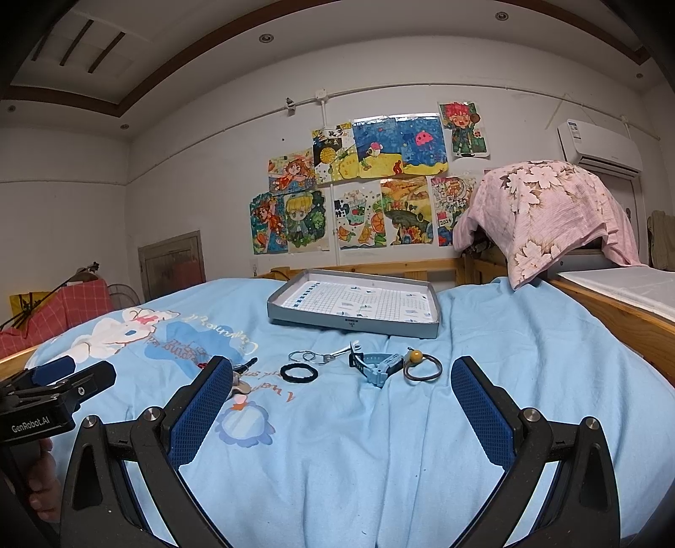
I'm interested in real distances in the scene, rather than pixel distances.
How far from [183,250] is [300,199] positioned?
1051 mm

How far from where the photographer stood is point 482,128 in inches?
43.35

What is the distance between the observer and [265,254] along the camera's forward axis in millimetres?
1554

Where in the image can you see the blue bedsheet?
(337, 442)

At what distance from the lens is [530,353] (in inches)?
10.08

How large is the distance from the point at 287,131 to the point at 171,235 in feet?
4.033

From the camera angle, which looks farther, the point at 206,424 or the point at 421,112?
the point at 421,112

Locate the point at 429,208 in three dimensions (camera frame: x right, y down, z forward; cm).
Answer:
(47.3, -40.4, 127.3)

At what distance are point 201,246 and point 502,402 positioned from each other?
77.07 inches

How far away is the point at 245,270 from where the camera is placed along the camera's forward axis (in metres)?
1.613

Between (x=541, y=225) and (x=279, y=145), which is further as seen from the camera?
(x=279, y=145)

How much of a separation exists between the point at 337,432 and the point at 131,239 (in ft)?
8.918

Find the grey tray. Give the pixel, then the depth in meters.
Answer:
(354, 322), 0.479 meters

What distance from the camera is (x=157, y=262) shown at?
1.858 metres

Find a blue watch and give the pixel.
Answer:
[375, 366]

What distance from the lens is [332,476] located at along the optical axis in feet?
0.572

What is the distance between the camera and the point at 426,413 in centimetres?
24.7

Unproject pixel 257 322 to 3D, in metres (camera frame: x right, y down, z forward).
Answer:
(-0.172, 0.080, 0.527)

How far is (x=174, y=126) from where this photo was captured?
63.46 inches

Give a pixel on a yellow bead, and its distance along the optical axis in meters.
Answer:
(415, 356), 0.344 meters

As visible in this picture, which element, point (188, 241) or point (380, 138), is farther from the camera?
point (188, 241)

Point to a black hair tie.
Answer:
[299,372]
